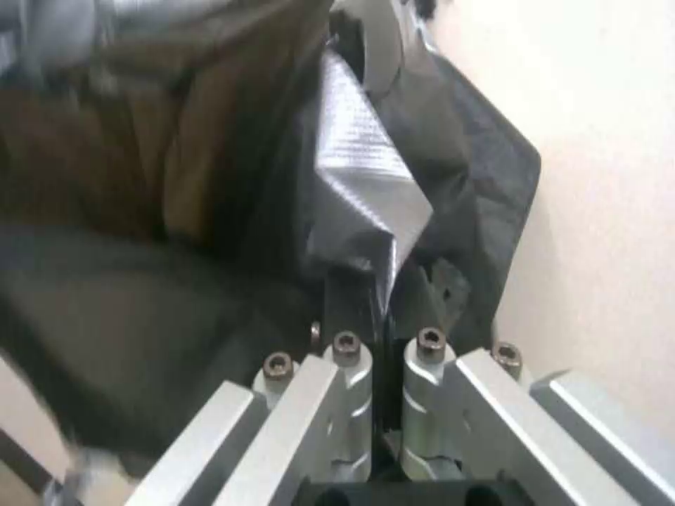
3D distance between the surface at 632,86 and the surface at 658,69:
15 mm
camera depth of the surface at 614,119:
252 mm
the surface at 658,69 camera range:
240 mm
